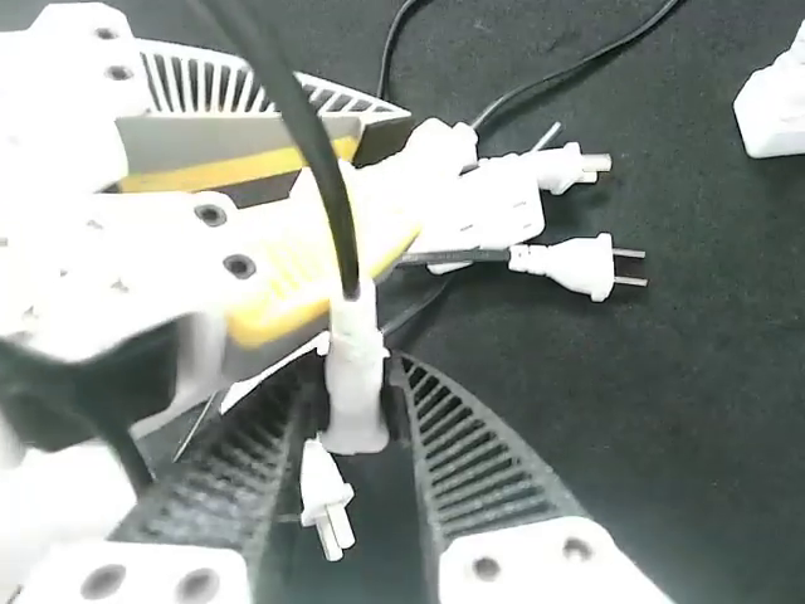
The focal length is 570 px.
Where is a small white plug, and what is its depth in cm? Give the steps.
Pixel: (560, 169)
Endpoints: (536, 174), (610, 159)
Size in pixels = √((610 - 536)² + (174 - 159)²) = 76 px
Real size ≈ 3.0 cm
Distance = focal length × real size / size in pixels = 570 × 3.0 / 76 = 22.5 cm
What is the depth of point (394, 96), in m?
0.27
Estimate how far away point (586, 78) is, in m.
0.26
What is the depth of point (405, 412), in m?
0.12
